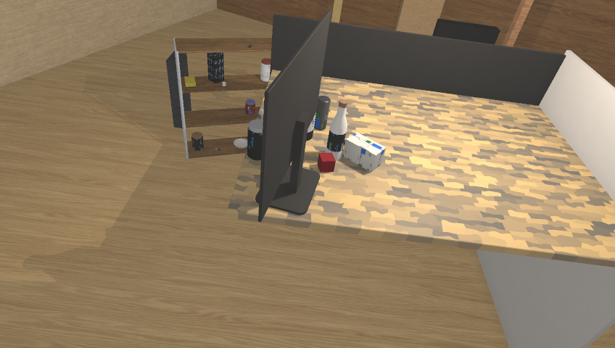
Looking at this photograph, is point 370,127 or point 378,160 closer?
point 378,160

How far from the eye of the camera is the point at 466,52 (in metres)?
1.863

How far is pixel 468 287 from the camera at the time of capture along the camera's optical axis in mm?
2253

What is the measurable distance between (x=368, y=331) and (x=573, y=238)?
1.062 metres

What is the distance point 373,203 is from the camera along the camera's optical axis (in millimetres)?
1297

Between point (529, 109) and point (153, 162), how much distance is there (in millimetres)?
2353

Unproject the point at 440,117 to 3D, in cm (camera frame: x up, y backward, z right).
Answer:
(25.6, -179.6, 60.7)

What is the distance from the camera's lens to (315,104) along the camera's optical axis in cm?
139.0

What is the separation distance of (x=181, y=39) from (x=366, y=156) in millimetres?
1673

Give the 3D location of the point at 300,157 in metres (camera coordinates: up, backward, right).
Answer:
(0.049, -1.187, -0.021)

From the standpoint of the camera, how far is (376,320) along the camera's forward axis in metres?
2.026

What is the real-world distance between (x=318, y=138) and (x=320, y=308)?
38.19 inches

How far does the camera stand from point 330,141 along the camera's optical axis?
140.9 centimetres

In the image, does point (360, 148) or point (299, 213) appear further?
point (360, 148)

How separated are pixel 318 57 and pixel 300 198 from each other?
44.3 cm

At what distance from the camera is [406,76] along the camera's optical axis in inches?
77.10

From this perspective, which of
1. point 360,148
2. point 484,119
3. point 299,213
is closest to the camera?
point 299,213

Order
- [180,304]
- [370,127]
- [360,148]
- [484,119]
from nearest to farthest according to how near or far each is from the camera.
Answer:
1. [360,148]
2. [370,127]
3. [484,119]
4. [180,304]

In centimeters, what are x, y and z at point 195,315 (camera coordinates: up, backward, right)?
(-69.3, -193.5, -55.1)

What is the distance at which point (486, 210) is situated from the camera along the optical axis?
133.4 cm

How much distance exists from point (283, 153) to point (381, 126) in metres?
0.738

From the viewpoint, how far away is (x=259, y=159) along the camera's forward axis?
54.82 inches

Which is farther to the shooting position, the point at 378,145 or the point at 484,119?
the point at 484,119
